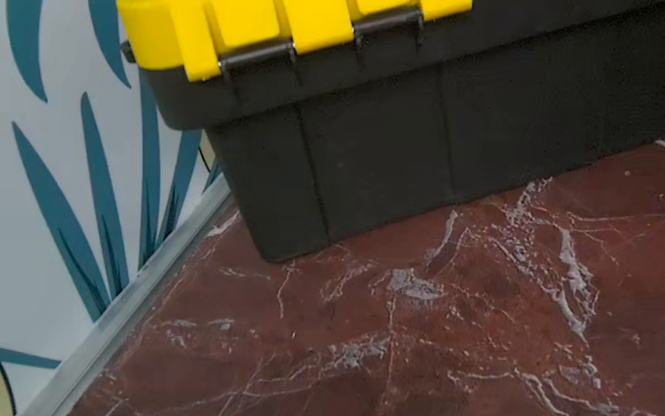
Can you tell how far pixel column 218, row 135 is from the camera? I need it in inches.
10.1 inches
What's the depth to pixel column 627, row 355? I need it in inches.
9.1 inches
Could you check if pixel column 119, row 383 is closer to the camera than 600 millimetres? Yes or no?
yes
